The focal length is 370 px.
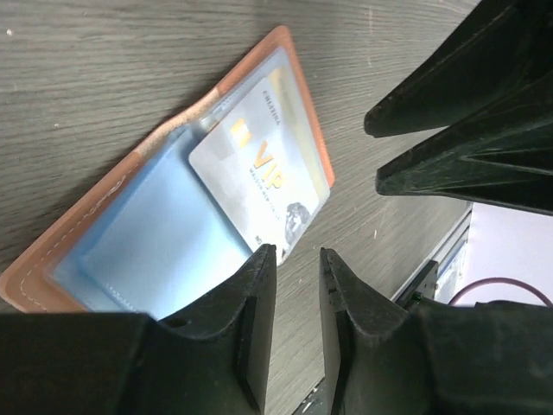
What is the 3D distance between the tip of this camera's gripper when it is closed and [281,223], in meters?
0.047

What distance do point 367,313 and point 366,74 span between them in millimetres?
216

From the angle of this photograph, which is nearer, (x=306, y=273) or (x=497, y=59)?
(x=497, y=59)

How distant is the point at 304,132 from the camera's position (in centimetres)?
19.2

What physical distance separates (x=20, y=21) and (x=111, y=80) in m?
0.027

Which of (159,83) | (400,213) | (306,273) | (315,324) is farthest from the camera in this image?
(400,213)

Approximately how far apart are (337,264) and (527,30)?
4.53 inches

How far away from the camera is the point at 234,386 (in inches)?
2.40

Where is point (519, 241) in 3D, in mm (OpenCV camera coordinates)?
(417, 58, 607)

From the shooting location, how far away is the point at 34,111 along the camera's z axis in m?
0.112

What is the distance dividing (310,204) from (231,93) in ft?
0.272

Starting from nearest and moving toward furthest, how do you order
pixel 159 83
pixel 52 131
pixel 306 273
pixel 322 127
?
pixel 52 131 < pixel 159 83 < pixel 322 127 < pixel 306 273

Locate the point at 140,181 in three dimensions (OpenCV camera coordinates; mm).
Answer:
(-46, -9, 132)

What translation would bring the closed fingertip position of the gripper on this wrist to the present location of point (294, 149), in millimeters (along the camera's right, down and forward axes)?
(1, -48, 39)

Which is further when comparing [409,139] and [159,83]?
[409,139]

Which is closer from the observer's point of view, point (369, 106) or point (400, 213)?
point (369, 106)

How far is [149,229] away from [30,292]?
0.128ft

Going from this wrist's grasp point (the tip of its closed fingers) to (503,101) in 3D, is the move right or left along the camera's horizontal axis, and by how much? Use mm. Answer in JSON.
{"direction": "right", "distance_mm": 68}

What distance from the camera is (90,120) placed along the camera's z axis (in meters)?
0.125

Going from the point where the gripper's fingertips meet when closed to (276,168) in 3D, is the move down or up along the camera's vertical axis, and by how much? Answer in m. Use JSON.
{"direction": "up", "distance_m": 0.038}

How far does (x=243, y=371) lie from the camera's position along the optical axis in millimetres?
68

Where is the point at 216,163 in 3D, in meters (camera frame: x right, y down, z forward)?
(-0.024, -0.018, 0.153)

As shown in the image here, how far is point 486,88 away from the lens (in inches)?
6.12

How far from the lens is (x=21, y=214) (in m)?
0.115

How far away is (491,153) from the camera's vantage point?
13.5cm

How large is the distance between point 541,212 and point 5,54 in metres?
0.192

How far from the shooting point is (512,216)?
60.3cm
